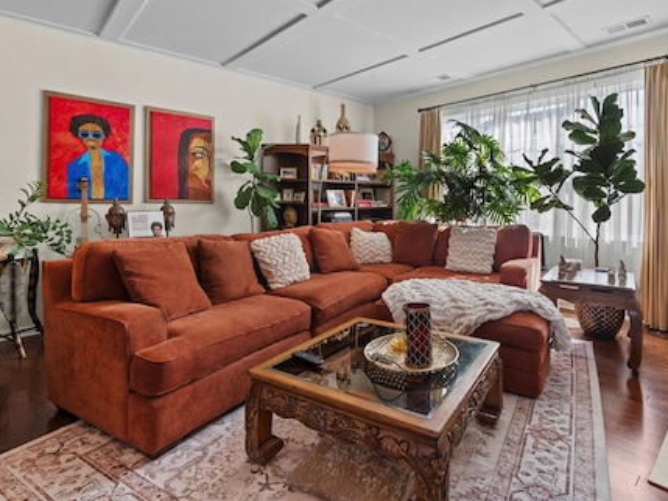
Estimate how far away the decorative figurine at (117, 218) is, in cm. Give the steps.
Endpoints: (112, 201), (120, 235)
Physical size ≈ 31.4 cm
Size in the image = √((120 - 112)² + (235 - 201)²) = 35 px
Focal length ≈ 390 px
Depth = focal length · physical size / size in the image = 390 · 31.4 / 35 = 349.9 cm
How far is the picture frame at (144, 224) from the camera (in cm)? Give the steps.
Endpoints: (126, 224), (163, 224)
Physical size ≈ 36.2 cm
Size in the image = 163 - 126 = 37 px
Depth = focal length · physical size / size in the image = 390 · 36.2 / 37 = 381.6 cm
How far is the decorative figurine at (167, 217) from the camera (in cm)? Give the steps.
Endpoints: (165, 199), (170, 234)
Physical size ≈ 35.2 cm
Size in the image = √((170 - 165)² + (234 - 199)²) = 35 px
Depth = focal length · physical size / size in the image = 390 · 35.2 / 35 = 392.2 cm
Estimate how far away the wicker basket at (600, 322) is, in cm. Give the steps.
Endpoints: (576, 313), (625, 318)
Physical size ≈ 38.7 cm
Size in the image = √((625 - 576)² + (318 - 313)²) = 49 px
Depth = focal length · physical size / size in the image = 390 · 38.7 / 49 = 308.0 cm
